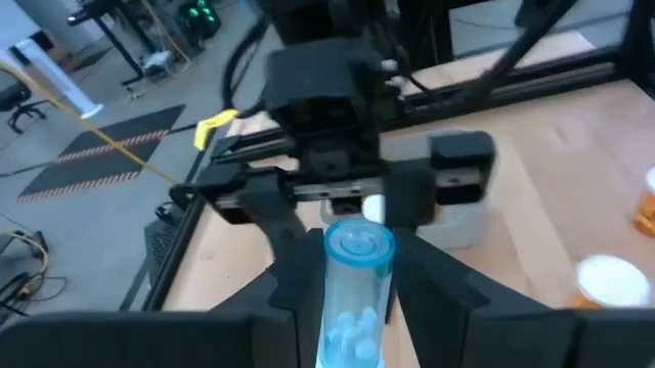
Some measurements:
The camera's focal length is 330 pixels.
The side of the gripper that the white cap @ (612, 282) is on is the right.
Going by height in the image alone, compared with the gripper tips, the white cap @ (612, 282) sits lower.
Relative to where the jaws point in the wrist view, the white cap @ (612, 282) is 11 cm down.
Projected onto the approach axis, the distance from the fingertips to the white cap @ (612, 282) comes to 13 cm.
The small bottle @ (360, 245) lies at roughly 10 cm from the camera.
